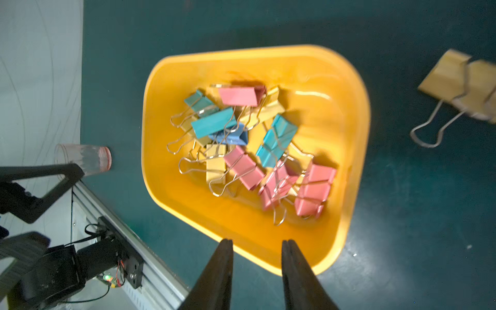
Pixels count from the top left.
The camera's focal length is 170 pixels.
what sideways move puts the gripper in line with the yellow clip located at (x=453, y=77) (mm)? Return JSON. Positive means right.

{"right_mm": 146}

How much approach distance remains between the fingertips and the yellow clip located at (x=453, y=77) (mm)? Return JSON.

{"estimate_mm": 74}

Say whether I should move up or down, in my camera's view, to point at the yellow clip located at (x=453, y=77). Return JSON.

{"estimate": "up"}

